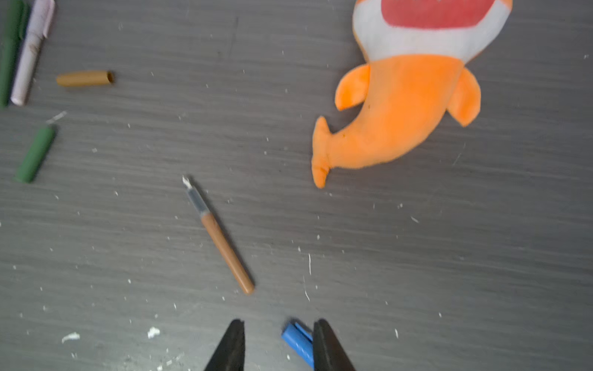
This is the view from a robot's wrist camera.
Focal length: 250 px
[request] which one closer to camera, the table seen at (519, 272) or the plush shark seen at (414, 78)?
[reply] the plush shark
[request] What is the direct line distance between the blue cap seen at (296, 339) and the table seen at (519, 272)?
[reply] 21.4 centimeters
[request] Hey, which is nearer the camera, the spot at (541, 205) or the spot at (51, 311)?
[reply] the spot at (51, 311)
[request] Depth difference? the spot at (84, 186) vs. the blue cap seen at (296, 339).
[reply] 3.3 centimeters
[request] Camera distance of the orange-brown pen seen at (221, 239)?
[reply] 23.1 centimeters
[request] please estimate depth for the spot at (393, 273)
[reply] 23.9 centimeters
